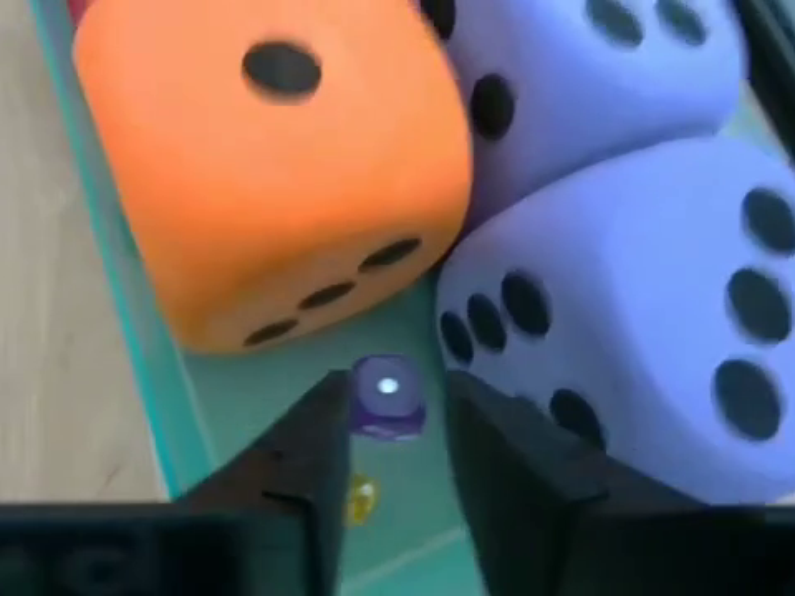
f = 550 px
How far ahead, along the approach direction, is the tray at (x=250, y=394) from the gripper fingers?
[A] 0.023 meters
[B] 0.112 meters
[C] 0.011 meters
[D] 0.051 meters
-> D
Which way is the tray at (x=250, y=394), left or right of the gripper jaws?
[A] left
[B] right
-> A
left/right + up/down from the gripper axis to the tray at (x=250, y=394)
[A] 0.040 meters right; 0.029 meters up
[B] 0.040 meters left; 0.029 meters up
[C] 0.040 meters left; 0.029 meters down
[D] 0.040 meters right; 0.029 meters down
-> C
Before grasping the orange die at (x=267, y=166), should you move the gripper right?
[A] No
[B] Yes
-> A
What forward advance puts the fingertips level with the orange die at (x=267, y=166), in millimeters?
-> 14 millimeters.
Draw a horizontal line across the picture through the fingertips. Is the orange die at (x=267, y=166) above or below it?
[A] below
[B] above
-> B
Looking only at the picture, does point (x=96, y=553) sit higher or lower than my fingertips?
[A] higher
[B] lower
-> B
